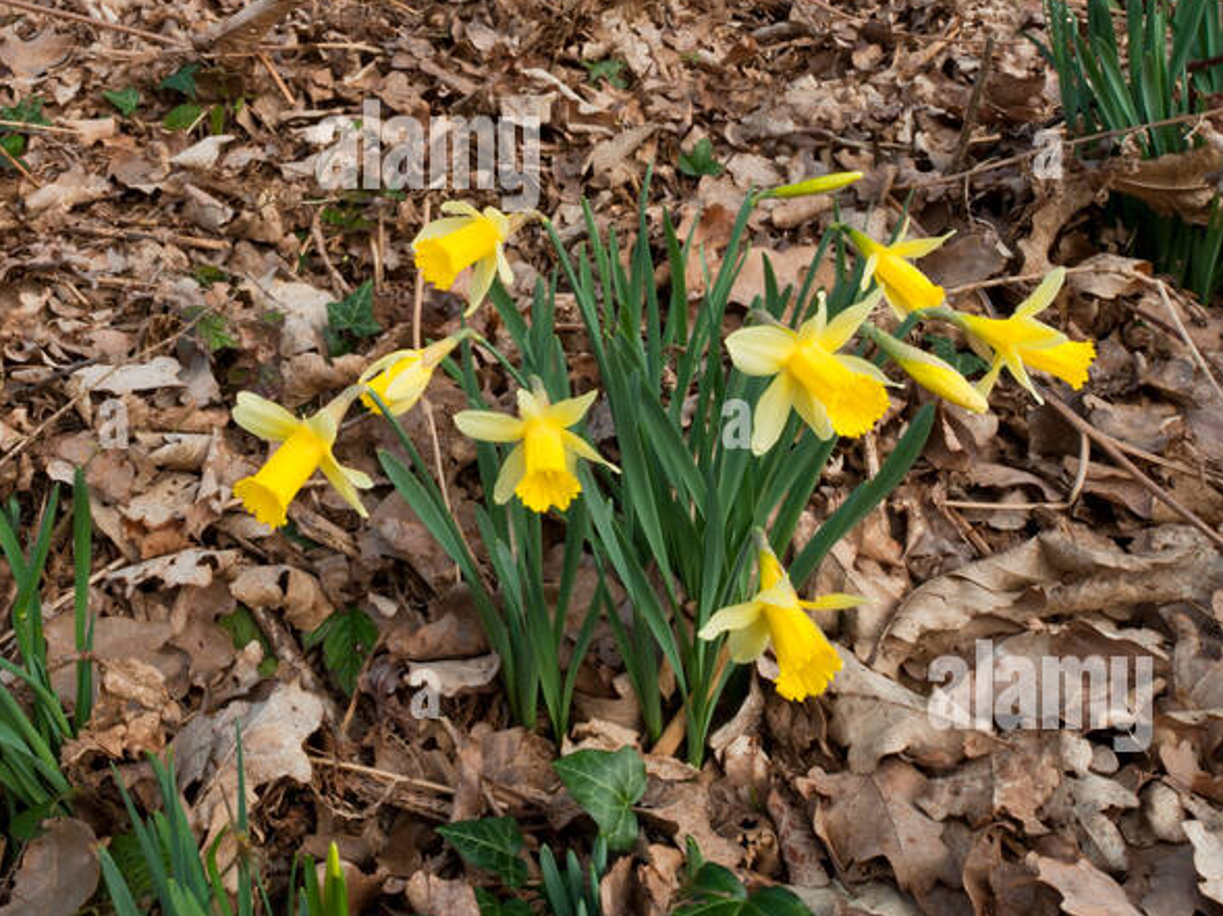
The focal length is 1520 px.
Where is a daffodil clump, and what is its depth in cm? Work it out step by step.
Position in the image: (663, 437)
Edge pixels: (260, 522), (1091, 356)
Apparent span = sqrt((1091 - 260)^2 + (522 - 356)^2) = 847 px
Actual span: about 30.0 cm
Distance from the camera = focal length * actual span / apparent span = 1520 * 30.0 / 847 = 53.8 cm
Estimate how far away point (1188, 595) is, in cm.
59.7
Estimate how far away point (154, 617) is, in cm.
63.6
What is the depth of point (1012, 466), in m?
0.677
